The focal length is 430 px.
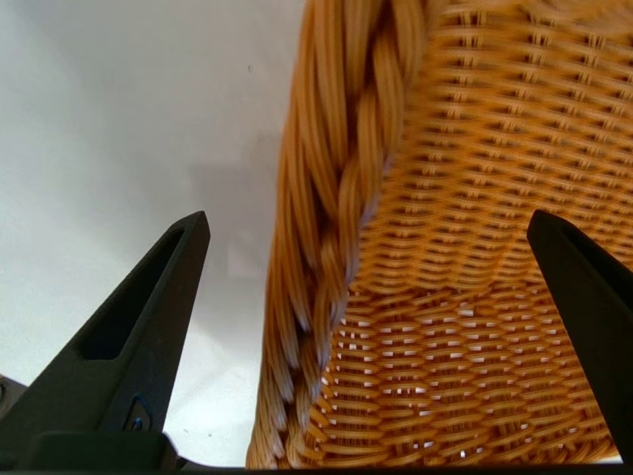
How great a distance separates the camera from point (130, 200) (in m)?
0.153

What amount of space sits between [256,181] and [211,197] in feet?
0.058

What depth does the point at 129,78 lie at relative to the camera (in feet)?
0.421

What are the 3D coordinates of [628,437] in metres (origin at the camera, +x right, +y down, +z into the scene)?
(0.061, 0.039, 0.078)

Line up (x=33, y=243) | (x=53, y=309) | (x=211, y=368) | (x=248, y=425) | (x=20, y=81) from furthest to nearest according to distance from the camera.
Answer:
(x=248, y=425) → (x=211, y=368) → (x=53, y=309) → (x=33, y=243) → (x=20, y=81)

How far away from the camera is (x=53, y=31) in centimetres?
11.7

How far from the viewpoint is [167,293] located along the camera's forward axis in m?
0.092

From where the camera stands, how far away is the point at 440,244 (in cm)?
18.0

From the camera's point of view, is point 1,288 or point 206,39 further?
point 1,288

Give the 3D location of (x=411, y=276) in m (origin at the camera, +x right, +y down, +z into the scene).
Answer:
(0.043, 0.018, 0.189)

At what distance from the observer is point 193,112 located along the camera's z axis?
138 mm

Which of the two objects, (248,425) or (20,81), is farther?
(248,425)

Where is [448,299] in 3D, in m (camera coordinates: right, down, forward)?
(0.063, 0.030, 0.199)

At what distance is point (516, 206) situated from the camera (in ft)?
0.574

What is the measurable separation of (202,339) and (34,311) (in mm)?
68

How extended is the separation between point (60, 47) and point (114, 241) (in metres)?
0.068

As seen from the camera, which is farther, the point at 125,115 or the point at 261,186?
the point at 261,186

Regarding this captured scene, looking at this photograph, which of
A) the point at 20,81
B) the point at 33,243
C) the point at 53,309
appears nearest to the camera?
the point at 20,81

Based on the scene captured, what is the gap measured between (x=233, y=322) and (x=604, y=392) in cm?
15.6

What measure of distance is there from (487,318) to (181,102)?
0.526 feet

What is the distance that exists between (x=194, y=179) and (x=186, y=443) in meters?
0.187

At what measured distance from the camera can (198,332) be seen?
0.203 meters

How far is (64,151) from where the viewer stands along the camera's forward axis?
138 mm
